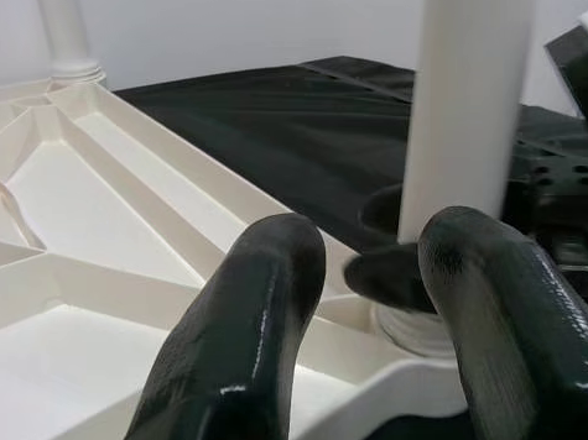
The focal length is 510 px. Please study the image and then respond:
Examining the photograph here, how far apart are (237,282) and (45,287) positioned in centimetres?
19.8

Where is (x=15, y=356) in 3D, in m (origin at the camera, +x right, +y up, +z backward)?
(-0.113, -0.055, -0.217)

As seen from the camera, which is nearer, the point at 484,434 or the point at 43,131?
the point at 484,434

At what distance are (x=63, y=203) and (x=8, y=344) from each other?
0.113m

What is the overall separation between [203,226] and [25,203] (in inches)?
4.34

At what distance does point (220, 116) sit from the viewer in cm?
49.2

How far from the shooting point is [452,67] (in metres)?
0.162

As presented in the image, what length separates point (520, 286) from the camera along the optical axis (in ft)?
0.217

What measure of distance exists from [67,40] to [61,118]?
106 millimetres

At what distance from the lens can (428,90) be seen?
17.2 cm

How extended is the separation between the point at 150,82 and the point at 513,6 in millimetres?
484

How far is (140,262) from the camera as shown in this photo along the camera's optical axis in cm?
26.4

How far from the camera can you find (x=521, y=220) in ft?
0.633

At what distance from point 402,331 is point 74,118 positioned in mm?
365

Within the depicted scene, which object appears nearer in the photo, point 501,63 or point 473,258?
point 473,258

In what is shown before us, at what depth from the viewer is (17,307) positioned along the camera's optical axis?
233mm

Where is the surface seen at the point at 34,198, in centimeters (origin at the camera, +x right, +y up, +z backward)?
(-15.9, 1.4, -32.1)

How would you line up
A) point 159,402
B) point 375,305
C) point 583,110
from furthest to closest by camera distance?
point 375,305 > point 583,110 > point 159,402

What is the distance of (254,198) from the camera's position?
29.7cm

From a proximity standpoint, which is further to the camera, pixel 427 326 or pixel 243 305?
pixel 427 326

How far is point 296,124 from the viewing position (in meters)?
0.474

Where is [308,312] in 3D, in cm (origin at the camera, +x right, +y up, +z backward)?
(0.3, -1.6, -9.0)

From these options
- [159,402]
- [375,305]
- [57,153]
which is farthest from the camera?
[57,153]
